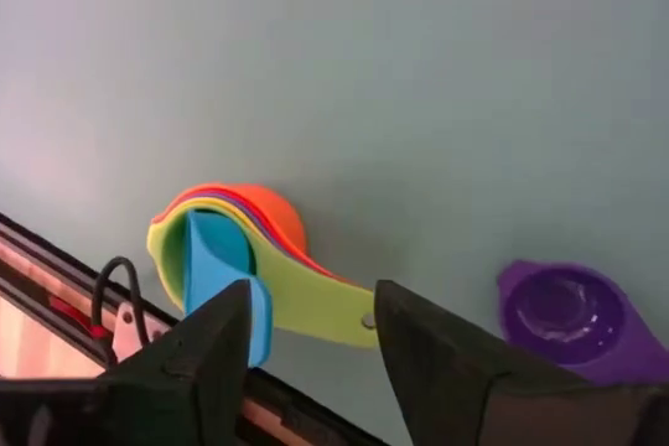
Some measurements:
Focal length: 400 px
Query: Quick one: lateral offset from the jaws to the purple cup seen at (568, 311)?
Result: Approximately 13.1 cm right.
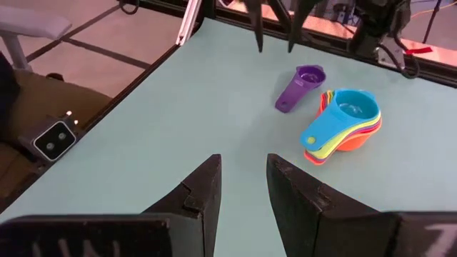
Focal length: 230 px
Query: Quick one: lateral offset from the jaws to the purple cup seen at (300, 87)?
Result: Approximately 11.6 cm right.
